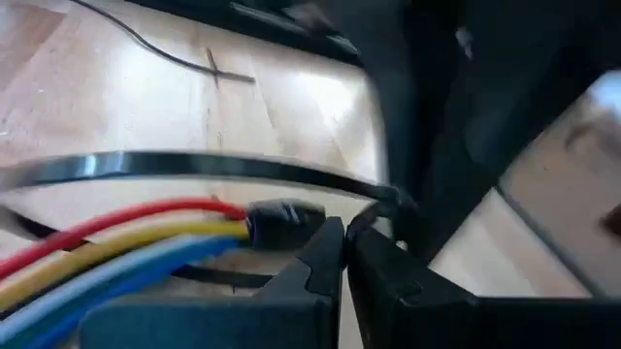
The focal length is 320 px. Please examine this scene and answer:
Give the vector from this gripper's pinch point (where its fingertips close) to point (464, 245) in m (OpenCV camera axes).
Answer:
(0.070, 0.017, 0.055)

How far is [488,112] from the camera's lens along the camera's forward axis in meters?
0.073

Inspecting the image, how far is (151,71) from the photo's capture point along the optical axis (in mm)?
177

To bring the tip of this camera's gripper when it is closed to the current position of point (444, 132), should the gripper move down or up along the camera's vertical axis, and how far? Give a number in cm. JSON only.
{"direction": "up", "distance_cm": 3.1}

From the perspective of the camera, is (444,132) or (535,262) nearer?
(444,132)

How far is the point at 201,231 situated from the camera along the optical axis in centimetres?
11.3

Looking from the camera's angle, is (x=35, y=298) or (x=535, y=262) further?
(x=535, y=262)

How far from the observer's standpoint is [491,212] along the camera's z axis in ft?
0.664

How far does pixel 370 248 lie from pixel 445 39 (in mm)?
55

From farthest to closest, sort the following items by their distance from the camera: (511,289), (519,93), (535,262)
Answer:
1. (535,262)
2. (511,289)
3. (519,93)

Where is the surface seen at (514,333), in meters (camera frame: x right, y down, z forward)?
(0.023, 0.018, 0.035)

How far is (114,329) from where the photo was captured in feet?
0.117

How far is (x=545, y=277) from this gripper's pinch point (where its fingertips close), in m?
0.138

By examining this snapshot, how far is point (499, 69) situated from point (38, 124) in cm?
15.5

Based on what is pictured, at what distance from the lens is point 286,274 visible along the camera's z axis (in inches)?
2.61

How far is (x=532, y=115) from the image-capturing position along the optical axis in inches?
2.80

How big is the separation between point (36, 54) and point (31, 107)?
0.142ft

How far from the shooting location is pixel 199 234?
0.112 meters

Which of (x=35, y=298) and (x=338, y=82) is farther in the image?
(x=338, y=82)

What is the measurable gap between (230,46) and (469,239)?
0.214 metres

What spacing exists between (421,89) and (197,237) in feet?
0.285

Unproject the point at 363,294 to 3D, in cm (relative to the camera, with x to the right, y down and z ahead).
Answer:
(1.3, 3.0, 8.0)

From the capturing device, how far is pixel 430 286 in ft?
0.199

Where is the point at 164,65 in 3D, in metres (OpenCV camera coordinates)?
(-0.088, -0.067, 0.186)

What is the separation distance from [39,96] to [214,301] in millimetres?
148

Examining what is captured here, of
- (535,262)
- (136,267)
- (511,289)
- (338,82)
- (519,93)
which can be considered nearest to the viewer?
(519,93)

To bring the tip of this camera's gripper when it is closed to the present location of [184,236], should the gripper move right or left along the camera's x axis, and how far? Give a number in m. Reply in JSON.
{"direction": "left", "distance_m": 0.054}
